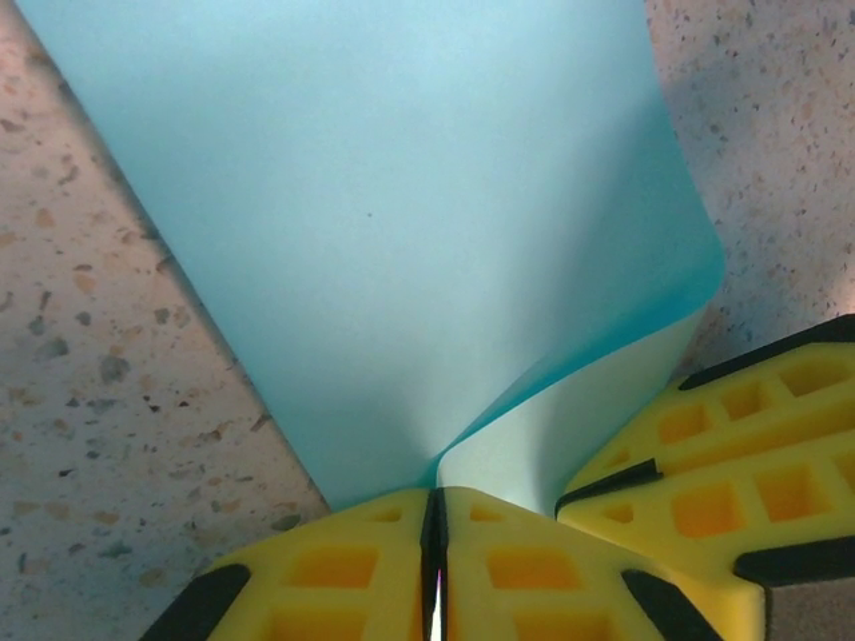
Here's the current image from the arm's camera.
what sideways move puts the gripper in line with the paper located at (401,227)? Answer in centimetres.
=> Should be 0.6 cm left.
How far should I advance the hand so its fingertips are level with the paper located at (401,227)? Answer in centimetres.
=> 1.4 cm from the fingertips.
